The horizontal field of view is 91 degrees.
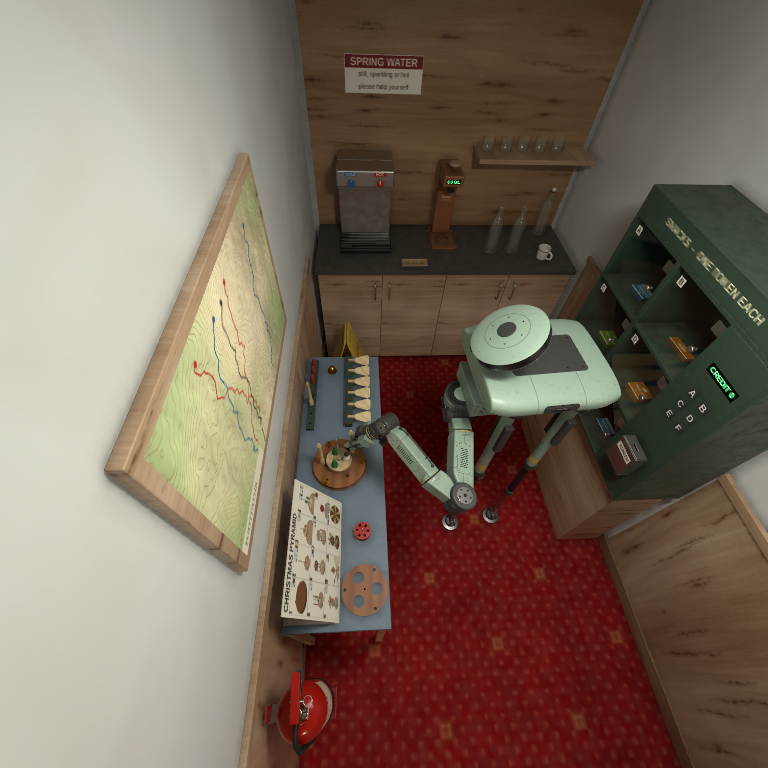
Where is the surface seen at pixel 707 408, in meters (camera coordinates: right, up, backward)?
(1.015, -0.077, -1.185)

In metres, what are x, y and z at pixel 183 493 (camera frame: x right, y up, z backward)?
(-0.324, -0.177, -0.610)

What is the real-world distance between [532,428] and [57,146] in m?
2.562

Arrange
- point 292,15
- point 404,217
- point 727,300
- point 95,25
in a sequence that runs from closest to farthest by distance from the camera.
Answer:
point 95,25 < point 727,300 < point 292,15 < point 404,217

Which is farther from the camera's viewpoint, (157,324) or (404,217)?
(404,217)

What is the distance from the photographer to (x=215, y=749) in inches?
30.81

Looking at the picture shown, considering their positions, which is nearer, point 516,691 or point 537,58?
point 516,691

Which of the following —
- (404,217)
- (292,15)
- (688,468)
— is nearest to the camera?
(688,468)

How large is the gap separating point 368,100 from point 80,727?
2.505 m

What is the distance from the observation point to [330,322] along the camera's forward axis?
8.618ft

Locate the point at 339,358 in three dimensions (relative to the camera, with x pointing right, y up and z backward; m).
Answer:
(-0.240, 0.138, -2.038)

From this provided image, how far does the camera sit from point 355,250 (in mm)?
2363

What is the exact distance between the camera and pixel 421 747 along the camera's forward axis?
1.667 metres

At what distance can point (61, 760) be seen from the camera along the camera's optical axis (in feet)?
1.282

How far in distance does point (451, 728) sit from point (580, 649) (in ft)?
2.447

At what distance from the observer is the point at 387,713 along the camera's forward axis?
173.1 centimetres

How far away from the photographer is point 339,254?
237.0cm

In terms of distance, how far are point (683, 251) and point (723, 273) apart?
0.180 m

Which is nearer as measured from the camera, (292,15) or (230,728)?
(230,728)

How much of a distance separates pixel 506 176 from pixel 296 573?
2478mm

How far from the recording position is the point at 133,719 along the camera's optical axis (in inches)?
20.13

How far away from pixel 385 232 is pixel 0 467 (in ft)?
8.007

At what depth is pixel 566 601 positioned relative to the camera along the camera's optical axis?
2030 millimetres
